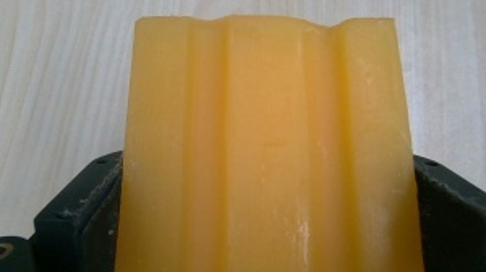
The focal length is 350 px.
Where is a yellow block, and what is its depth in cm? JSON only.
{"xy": [268, 191], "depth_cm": 7.8}
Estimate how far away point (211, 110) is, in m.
0.083
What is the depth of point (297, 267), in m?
0.074
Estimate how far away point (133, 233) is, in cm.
7.8
